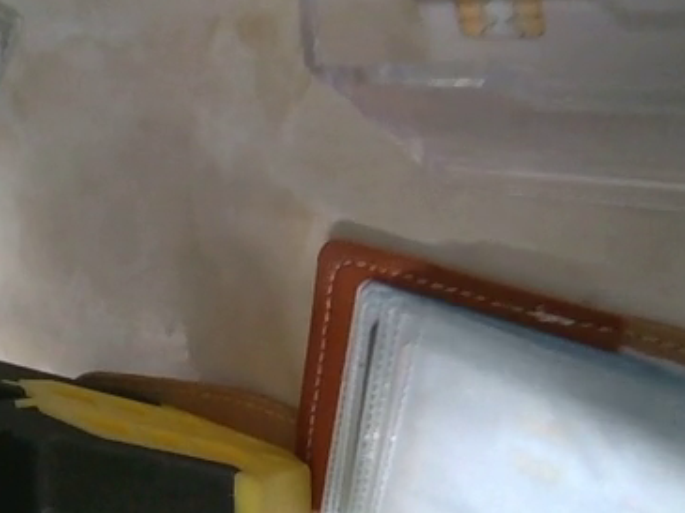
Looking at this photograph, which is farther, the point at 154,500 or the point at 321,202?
the point at 321,202

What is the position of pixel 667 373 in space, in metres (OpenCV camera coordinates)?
(0.051, 0.019, 0.119)

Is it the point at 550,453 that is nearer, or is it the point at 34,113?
the point at 550,453

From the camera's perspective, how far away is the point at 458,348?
0.13 m

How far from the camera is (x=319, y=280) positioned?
0.500 ft

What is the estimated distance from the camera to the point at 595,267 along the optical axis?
0.413 ft

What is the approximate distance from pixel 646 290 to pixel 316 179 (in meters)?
0.06

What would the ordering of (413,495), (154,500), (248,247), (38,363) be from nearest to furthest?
(154,500)
(413,495)
(248,247)
(38,363)

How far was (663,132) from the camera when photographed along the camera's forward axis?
11.7 cm

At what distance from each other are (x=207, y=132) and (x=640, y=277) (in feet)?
0.30

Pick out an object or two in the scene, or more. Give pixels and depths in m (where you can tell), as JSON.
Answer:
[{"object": "sleeves", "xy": [539, 468], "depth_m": 0.123}, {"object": "clear tray", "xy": [595, 128]}]

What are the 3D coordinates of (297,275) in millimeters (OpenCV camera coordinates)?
(-10, 4, 156)

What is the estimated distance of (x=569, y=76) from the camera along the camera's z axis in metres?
0.12

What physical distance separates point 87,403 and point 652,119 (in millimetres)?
110

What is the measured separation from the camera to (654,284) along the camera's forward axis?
122mm

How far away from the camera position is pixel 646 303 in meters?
0.12

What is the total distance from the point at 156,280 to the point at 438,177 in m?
0.08

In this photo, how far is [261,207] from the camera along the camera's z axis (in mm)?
158
